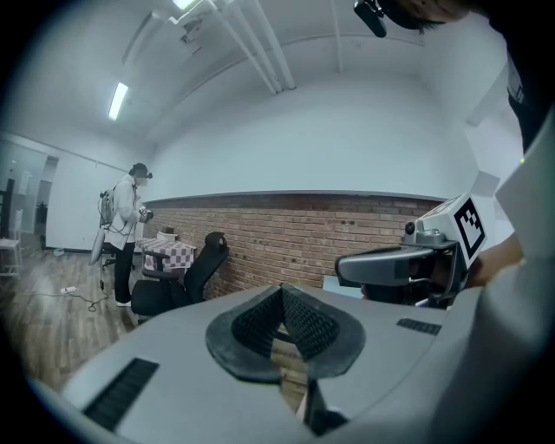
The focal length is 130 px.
The range offset of the spot at pixel column 255, row 211 beyond the spot at pixel column 323, row 277 is 31.1 cm.
The direct distance between the spot at pixel column 191, row 216 and the spot at pixel column 255, row 211 works out to 110.7 cm.
From where the picture was taken, the spot at pixel column 191, row 216 is about 170.3 cm away.
The distance between the lens and the spot at pixel column 352, row 303 is 5.9 cm.
